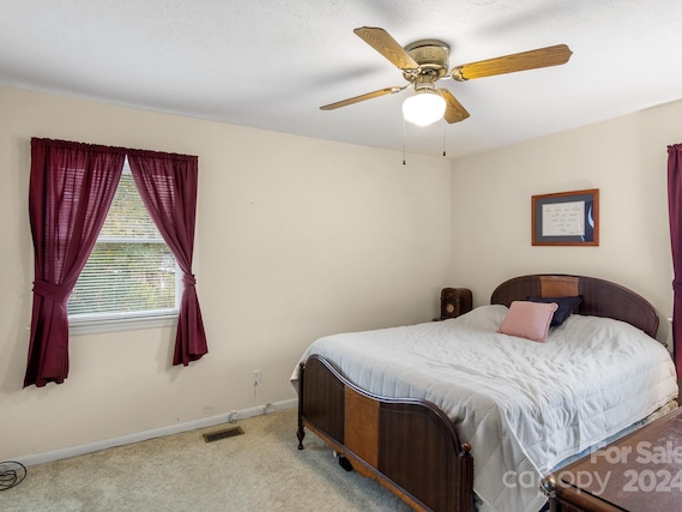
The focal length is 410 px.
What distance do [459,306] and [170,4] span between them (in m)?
3.62

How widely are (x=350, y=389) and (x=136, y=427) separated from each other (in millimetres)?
1719

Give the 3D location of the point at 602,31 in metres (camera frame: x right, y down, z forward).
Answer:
(1.25, -1.08, 2.00)

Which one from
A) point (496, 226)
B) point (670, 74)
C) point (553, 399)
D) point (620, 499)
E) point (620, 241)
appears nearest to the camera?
point (620, 499)

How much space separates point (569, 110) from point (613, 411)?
2140 mm

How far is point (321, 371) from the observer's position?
274cm

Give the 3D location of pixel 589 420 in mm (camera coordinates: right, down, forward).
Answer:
(1266, 839, 2131)

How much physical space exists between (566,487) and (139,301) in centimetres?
294

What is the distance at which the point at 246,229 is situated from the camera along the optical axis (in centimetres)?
346

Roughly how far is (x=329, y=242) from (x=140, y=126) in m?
1.83

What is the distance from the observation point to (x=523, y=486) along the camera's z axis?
169cm

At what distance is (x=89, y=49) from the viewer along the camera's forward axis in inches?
83.4

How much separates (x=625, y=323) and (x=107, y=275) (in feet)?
12.6

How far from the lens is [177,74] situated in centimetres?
244

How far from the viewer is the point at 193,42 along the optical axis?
2062 millimetres

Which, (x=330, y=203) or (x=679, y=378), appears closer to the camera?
(x=679, y=378)

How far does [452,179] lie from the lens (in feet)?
15.6

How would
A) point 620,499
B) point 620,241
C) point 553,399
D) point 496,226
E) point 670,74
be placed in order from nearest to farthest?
point 620,499
point 553,399
point 670,74
point 620,241
point 496,226

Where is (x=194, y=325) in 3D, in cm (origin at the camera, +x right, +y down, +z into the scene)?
(-112, 53, 310)

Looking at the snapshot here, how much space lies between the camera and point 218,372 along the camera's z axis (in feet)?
10.9

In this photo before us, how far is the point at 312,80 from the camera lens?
252cm

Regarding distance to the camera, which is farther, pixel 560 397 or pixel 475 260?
pixel 475 260

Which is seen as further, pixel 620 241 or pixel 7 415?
pixel 620 241
